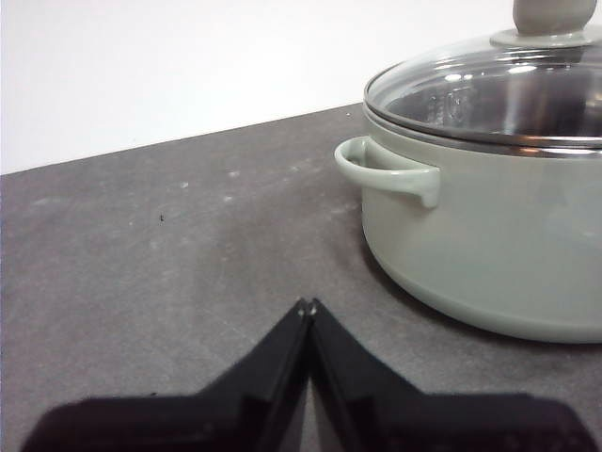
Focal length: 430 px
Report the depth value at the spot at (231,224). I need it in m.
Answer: 0.450
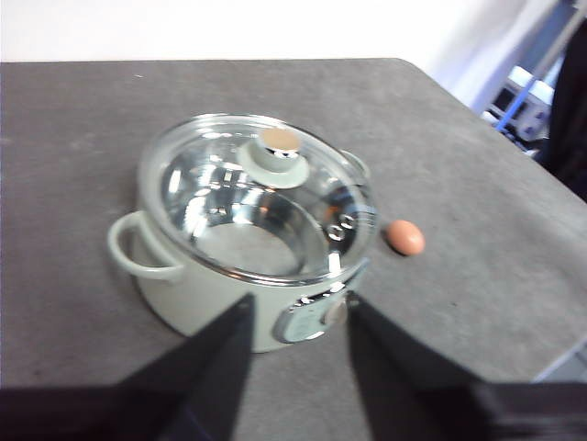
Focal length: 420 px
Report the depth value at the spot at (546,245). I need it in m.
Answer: 0.727
